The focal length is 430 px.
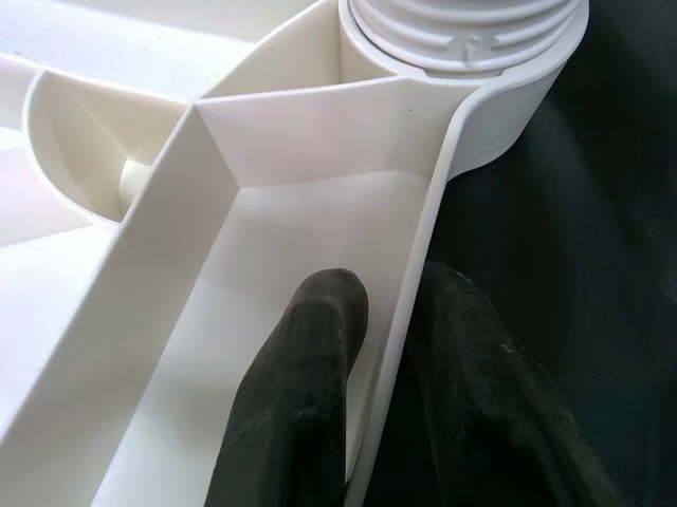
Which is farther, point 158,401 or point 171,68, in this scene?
point 171,68

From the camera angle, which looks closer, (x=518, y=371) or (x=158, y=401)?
(x=518, y=371)

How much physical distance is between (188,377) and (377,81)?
0.084 metres

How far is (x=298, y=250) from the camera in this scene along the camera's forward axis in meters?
0.123

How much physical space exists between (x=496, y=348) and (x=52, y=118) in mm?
119

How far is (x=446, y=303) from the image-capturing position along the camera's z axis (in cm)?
7.3

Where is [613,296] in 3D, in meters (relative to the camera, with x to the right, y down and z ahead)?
(0.067, 0.011, 0.105)

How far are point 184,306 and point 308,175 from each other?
0.170ft

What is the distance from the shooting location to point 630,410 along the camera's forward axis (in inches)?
3.72

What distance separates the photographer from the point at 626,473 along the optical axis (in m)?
0.090

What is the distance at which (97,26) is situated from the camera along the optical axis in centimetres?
16.5

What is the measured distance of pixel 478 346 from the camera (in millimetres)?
64

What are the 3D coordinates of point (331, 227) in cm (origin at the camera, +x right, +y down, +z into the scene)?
(-0.3, -0.7, 12.3)

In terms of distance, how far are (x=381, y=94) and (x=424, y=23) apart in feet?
0.054

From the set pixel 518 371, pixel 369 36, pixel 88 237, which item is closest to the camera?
pixel 518 371

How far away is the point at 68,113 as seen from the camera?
4.47 inches

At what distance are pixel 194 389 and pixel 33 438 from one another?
35 millimetres

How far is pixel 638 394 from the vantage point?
0.314ft

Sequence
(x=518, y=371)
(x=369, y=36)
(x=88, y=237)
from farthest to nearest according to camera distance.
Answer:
1. (x=88, y=237)
2. (x=369, y=36)
3. (x=518, y=371)

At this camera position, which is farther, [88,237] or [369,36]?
[88,237]

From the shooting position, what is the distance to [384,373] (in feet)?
0.215

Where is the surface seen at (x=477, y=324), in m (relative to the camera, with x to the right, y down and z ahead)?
(0.021, 0.011, 0.067)

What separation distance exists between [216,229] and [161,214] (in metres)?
0.027
